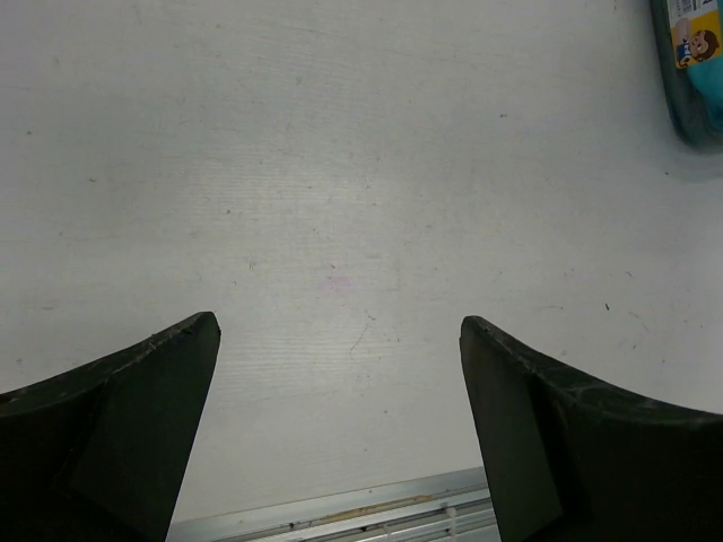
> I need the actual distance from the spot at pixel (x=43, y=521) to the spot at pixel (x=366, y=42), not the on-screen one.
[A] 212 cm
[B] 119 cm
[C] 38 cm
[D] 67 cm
C
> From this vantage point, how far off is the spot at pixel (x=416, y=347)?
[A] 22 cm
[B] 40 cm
B
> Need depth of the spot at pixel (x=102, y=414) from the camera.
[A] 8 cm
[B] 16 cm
A
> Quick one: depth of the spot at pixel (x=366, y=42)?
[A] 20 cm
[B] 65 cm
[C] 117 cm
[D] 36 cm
D
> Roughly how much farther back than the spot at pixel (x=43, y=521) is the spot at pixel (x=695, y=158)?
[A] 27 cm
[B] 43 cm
B
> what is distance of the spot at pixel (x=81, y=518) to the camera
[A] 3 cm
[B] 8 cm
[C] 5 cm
B
